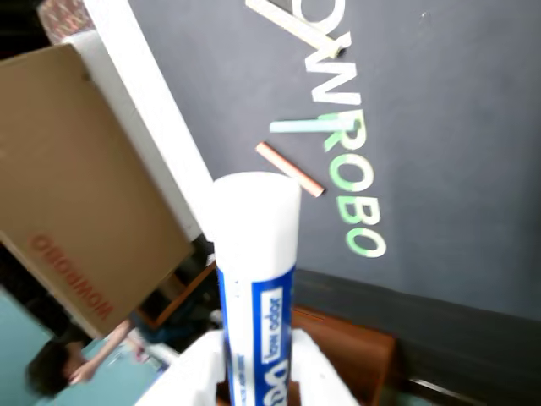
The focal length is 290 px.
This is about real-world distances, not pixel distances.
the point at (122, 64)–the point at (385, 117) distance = 313 mm
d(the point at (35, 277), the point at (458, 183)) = 523 mm
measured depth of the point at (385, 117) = 223 mm
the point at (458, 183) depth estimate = 221 mm
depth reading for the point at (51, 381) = 1277 mm
